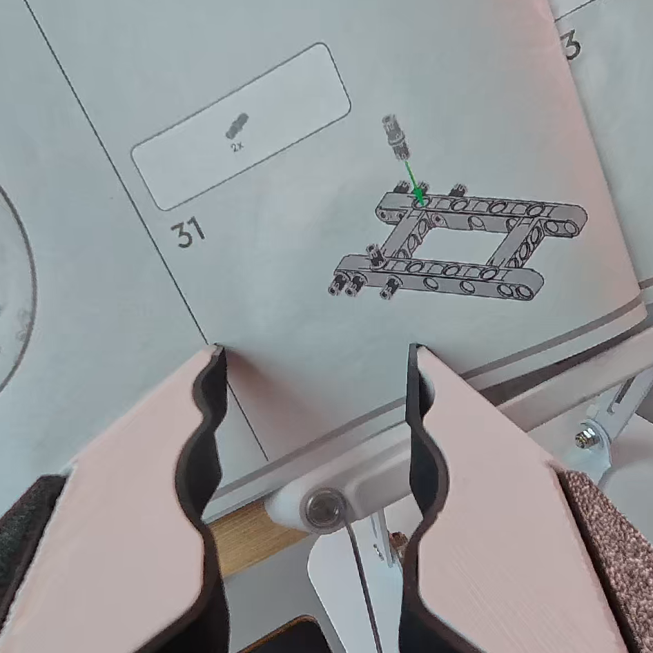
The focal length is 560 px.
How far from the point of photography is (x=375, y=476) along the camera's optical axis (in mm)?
142

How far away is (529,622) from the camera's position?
0.06m

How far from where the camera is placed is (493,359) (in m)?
0.15

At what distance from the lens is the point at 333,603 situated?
0.29 meters

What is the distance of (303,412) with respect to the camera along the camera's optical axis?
145 mm

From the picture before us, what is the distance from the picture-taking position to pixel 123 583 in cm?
7.0

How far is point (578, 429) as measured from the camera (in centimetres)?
32.2

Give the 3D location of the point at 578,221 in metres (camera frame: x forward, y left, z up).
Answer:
(0.149, -0.066, 0.025)

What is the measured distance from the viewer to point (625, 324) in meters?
0.15

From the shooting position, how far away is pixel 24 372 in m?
0.14

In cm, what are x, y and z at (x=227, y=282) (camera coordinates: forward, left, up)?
(14.4, 2.5, 0.9)
